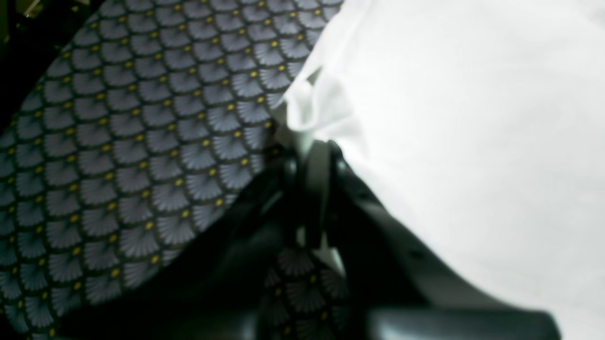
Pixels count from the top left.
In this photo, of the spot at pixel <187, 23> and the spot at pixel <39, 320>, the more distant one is the spot at pixel <187, 23>.
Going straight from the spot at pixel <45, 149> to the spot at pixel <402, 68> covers 0.338 meters.
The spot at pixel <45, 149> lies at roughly 0.226 meters from the camera.
